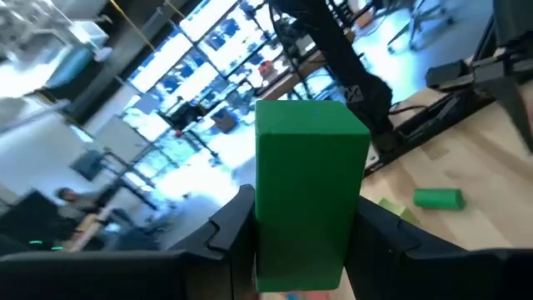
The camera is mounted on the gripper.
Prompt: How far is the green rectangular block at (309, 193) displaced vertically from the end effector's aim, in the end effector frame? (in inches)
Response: up by 0.7

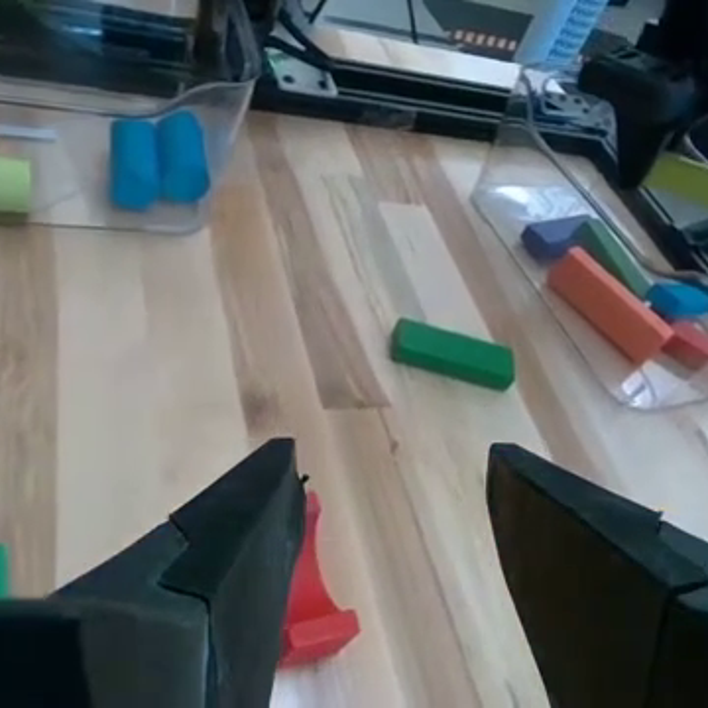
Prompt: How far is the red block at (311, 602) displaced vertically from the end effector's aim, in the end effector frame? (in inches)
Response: down by 5.1

